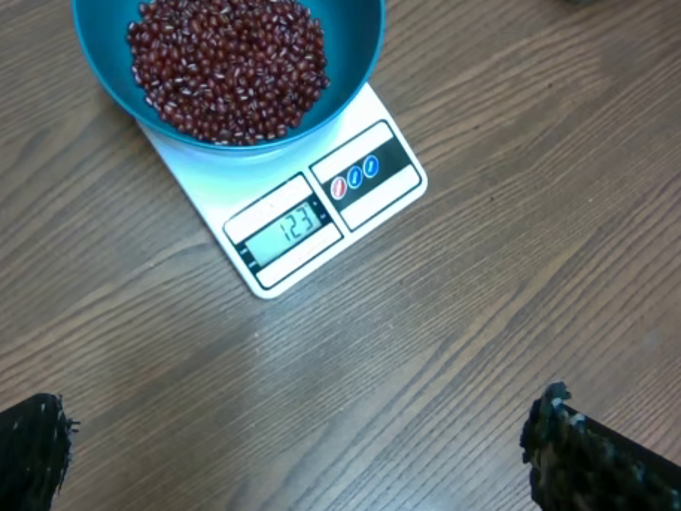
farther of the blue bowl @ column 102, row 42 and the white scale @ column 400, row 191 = white scale
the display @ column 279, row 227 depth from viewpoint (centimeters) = 33.1
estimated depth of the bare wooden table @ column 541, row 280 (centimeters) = 38.8
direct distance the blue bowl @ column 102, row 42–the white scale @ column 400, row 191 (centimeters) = 21.3
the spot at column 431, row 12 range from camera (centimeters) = 39.3
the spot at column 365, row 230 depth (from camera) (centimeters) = 34.7
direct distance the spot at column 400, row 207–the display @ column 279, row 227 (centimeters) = 8.9
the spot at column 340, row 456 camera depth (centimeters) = 34.1
